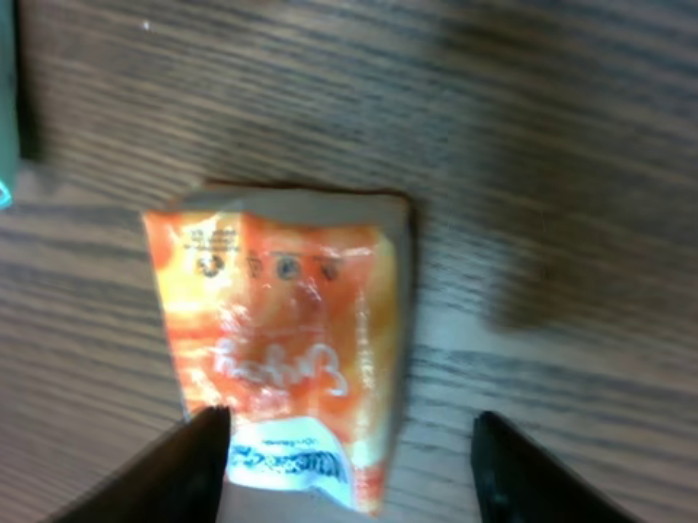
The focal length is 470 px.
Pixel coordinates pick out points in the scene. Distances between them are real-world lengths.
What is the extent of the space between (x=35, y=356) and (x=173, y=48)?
122 mm

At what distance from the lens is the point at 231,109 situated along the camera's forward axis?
0.349ft

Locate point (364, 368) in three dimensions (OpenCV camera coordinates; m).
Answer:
(0.003, 0.022, 0.096)

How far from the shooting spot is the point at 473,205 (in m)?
0.100

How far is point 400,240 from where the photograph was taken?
93 millimetres

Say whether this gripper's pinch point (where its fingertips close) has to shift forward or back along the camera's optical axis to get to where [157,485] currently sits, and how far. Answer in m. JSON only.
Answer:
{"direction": "back", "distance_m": 0.032}

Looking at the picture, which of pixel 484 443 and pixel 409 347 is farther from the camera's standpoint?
pixel 409 347

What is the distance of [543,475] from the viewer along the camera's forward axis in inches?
2.56

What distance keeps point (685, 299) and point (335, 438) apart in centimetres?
7.9

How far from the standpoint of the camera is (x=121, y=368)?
153 millimetres

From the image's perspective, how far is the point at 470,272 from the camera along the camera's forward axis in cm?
10.7

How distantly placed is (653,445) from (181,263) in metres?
0.116

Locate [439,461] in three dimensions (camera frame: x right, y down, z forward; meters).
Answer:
(0.026, 0.056, 0.132)

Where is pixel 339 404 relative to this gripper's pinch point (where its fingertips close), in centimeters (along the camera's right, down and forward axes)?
(-0.2, -0.4, 0.5)

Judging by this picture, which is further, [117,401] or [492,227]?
[117,401]

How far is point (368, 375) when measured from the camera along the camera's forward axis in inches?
3.81

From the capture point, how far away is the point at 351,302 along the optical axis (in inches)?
3.57

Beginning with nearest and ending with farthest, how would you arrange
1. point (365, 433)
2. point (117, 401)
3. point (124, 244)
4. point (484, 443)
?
point (484, 443)
point (365, 433)
point (124, 244)
point (117, 401)

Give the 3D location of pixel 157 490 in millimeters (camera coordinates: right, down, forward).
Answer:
(-25, 30, 62)

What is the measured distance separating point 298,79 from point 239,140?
0.81 inches

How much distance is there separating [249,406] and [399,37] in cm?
8.3

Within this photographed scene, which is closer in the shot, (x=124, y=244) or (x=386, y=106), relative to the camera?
(x=386, y=106)

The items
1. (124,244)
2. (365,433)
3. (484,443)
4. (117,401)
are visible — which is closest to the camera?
(484,443)

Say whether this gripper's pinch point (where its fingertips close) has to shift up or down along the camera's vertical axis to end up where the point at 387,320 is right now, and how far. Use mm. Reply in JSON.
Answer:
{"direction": "up", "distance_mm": 23}

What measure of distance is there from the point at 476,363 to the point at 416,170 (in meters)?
0.050

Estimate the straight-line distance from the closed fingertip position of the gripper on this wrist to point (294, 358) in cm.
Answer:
1.9

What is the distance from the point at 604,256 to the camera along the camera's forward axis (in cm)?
9.7
